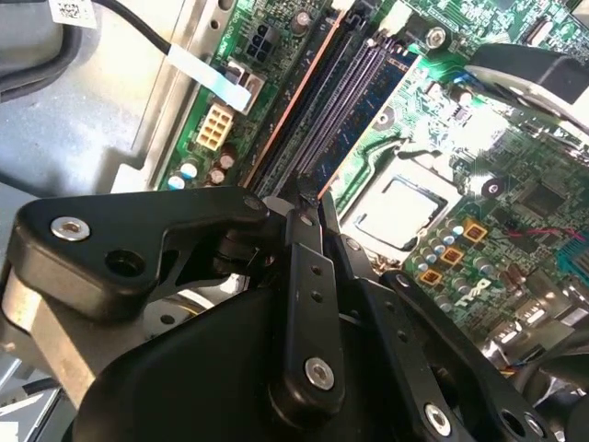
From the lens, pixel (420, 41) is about 15.5 centimetres away.
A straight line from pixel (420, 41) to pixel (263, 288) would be 13.0 centimetres long.
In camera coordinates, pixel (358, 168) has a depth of 18.5 centimetres.
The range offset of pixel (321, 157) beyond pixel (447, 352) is 7.2 centimetres.
